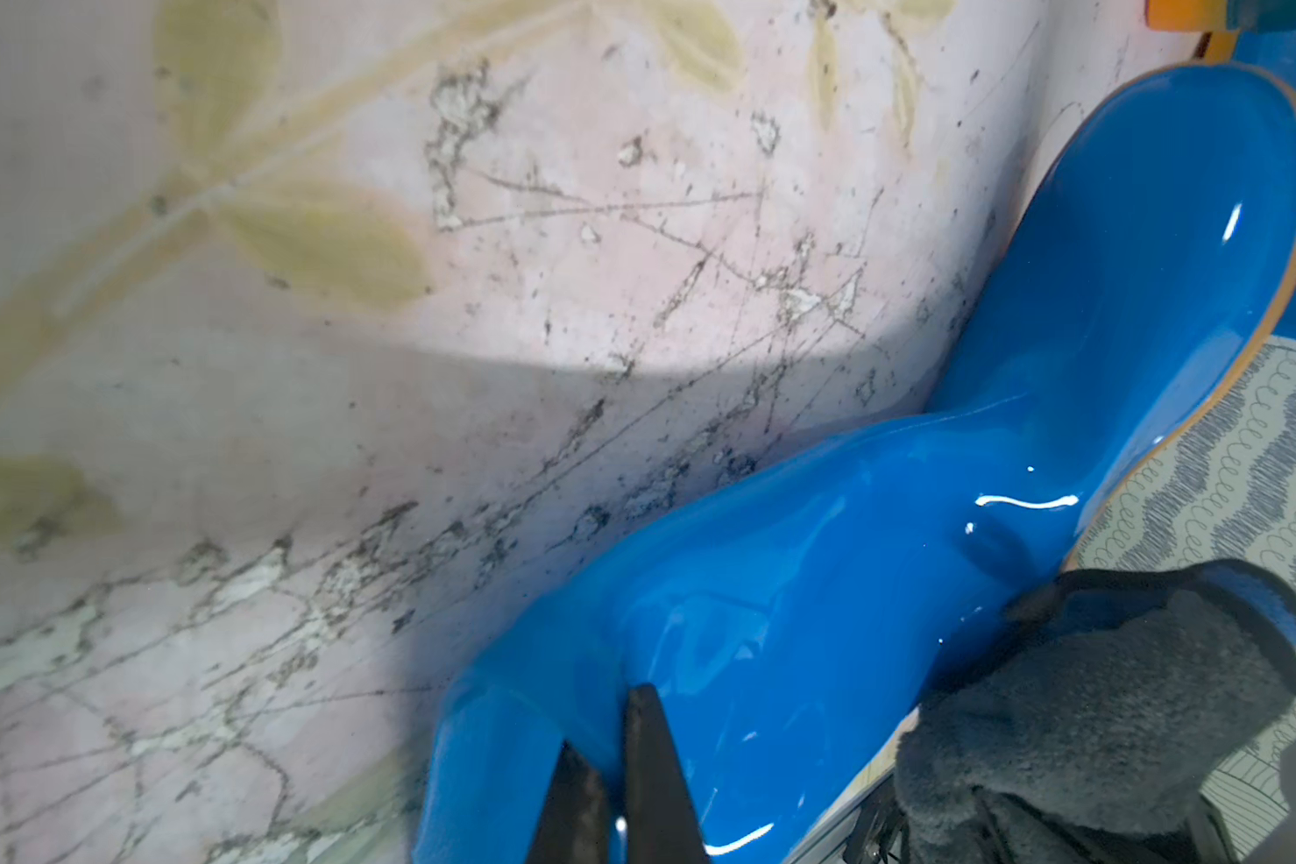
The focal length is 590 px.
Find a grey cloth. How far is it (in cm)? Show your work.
Location: (1098, 727)
Opposite edges: (908, 843), (1276, 644)
Apparent span = sqrt((1276 - 908)^2 + (843 - 644)^2) = 418 px
True span ≈ 14.0 cm
Distance = focal length * true span / apparent span = 590 * 14.0 / 418 = 19.8 cm
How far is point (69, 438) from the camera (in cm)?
7.4
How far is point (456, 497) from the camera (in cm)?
11.5
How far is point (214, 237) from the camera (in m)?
0.077
